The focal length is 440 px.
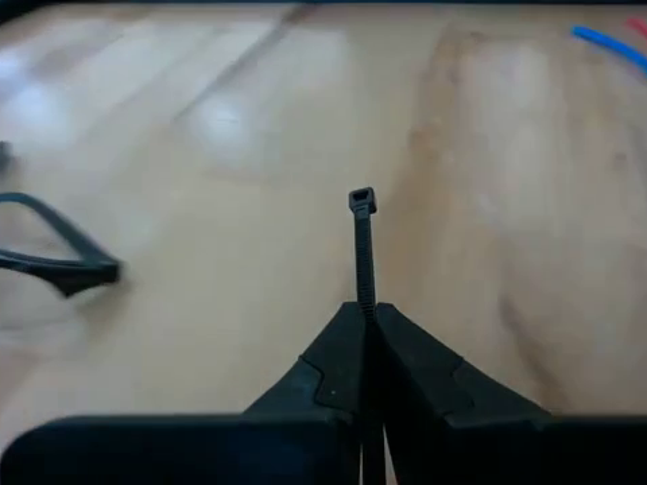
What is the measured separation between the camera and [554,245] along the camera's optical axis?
160mm

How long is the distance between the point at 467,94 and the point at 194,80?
0.18 m

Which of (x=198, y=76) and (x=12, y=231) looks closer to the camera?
(x=12, y=231)

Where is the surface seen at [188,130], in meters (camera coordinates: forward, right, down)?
(0.247, -0.076, -0.063)

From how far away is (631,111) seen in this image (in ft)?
0.72

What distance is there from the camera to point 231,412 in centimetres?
13.0

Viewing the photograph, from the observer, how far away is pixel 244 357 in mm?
139

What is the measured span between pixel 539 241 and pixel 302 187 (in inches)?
3.98

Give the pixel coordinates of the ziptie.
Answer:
(363,249)

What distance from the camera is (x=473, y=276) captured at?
15.4cm

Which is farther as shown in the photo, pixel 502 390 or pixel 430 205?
pixel 430 205

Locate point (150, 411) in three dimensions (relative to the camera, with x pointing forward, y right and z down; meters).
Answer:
(0.129, -0.051, 0.050)

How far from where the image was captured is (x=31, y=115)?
0.28 m

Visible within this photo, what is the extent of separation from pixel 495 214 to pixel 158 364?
0.14 m

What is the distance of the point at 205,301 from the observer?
6.19 inches

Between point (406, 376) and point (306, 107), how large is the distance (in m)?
0.21

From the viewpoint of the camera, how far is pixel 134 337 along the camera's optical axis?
0.15 m

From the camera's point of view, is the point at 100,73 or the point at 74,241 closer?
the point at 74,241
